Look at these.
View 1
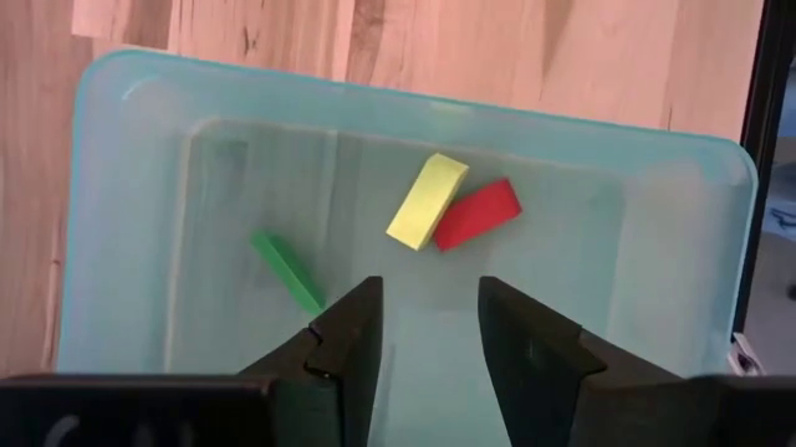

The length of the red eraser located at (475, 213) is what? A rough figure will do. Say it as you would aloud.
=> Five centimetres.
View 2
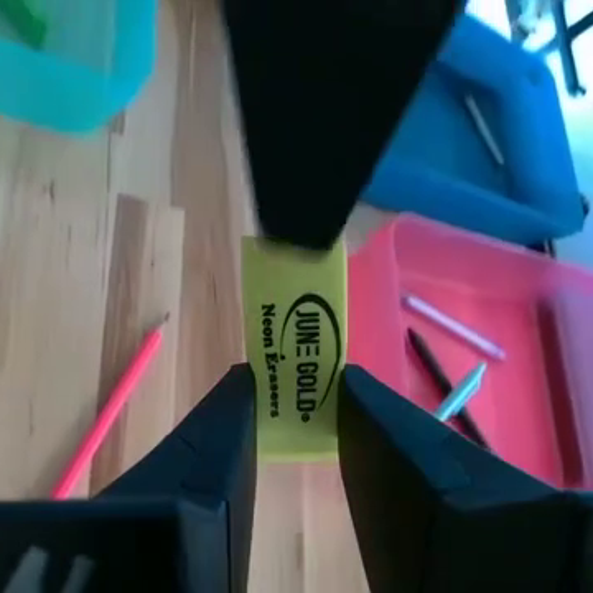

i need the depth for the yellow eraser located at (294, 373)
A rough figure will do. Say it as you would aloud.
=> Ten centimetres.
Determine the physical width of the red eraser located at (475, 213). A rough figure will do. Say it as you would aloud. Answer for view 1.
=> Two centimetres.
